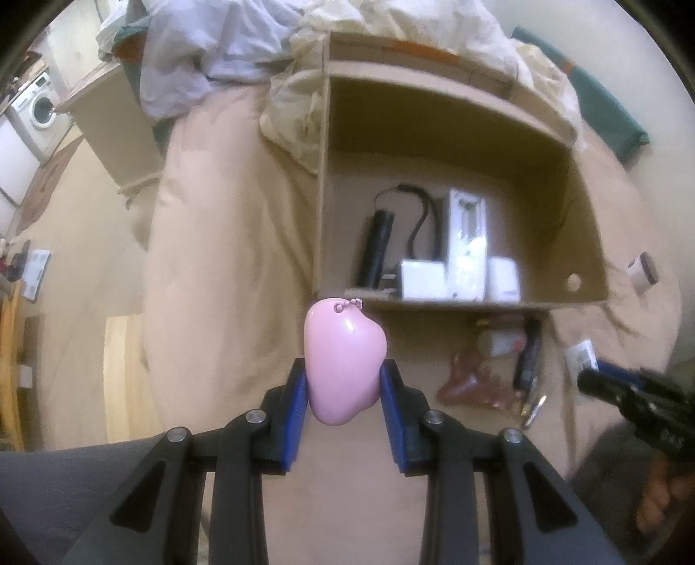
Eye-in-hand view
| distance from camera to the black cylinder | 0.239 m. |
| gripper opening for the pink rounded toy | 0.032 m. |
| the pink rounded toy estimated length | 0.051 m. |
| greater camera distance (the pink rounded toy, the cardboard box) | The cardboard box. |
